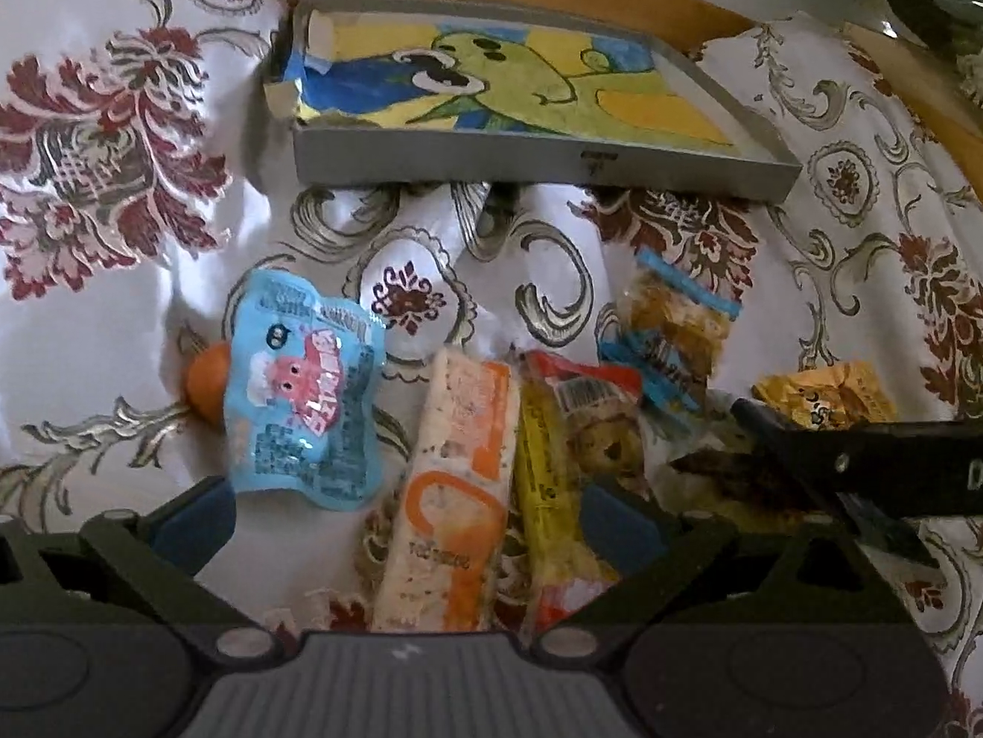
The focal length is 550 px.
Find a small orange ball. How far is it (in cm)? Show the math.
Location: (208, 386)
Edge pixels: (200, 417), (210, 344)
Apparent span = √((210 − 200)² + (417 − 344)²) = 74 px
Physical span ≈ 2.8 cm
Depth = focal length × physical span ÷ apparent span = 550 × 2.8 ÷ 74 = 20.8 cm
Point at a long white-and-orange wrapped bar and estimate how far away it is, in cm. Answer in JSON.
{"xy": [452, 493], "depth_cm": 17.2}
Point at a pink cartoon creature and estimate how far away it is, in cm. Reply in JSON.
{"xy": [304, 408], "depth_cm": 19.6}
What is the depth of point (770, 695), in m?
0.041
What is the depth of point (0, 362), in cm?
16.9
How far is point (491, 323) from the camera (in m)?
0.244
